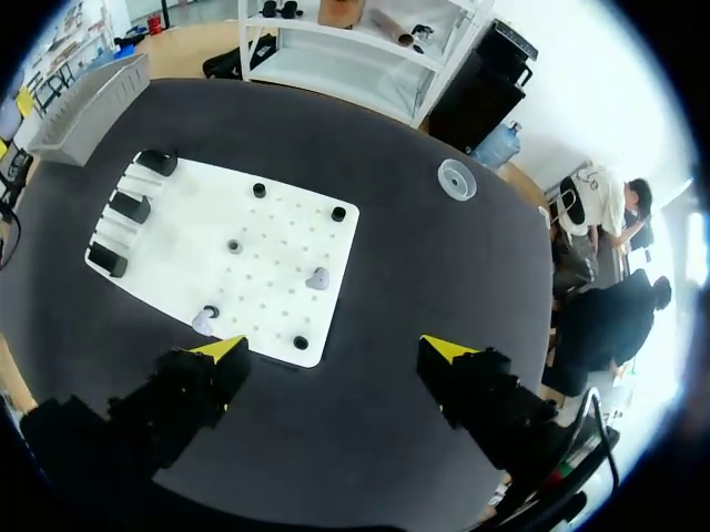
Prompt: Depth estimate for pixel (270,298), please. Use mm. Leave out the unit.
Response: 193

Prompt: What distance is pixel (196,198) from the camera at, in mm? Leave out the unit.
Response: 201

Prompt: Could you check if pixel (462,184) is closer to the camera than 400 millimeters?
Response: yes

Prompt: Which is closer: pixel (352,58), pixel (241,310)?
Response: pixel (241,310)

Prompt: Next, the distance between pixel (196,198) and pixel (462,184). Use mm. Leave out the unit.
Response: 331

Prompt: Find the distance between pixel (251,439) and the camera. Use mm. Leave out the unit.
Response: 157

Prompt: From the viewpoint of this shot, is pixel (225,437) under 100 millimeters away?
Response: no

